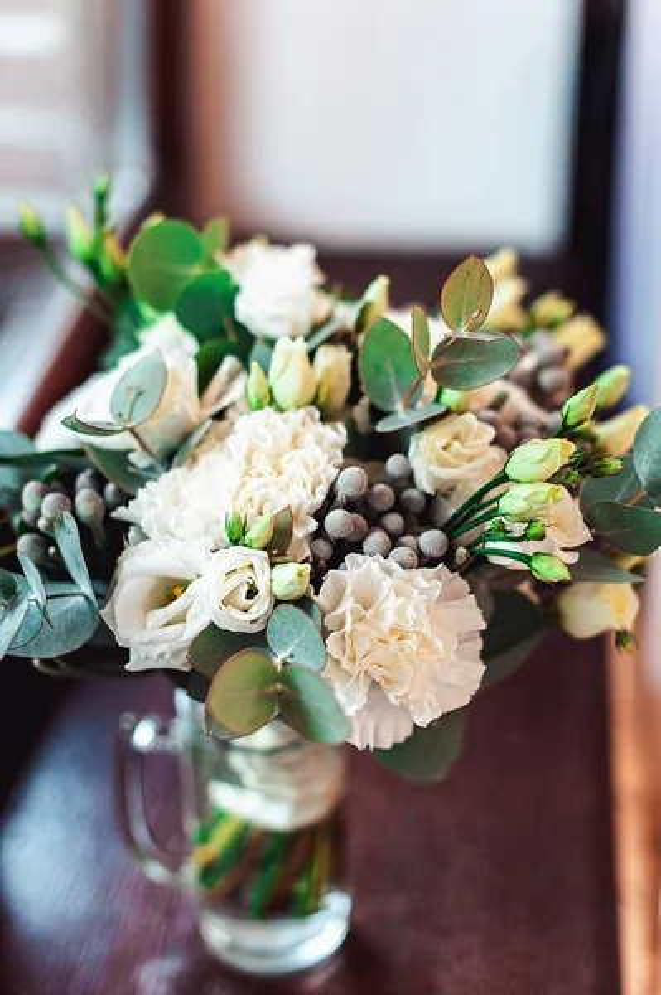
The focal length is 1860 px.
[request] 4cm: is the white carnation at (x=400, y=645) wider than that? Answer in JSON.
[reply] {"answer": true}
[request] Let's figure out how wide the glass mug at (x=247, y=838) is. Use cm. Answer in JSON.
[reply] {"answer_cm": 10.5}
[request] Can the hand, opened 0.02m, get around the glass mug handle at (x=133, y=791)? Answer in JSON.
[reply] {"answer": false}
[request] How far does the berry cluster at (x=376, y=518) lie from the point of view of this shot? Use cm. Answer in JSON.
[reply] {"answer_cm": 74.4}
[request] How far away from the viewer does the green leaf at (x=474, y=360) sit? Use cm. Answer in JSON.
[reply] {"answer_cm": 73.1}
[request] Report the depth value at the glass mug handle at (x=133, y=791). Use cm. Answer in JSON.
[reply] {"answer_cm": 98.7}
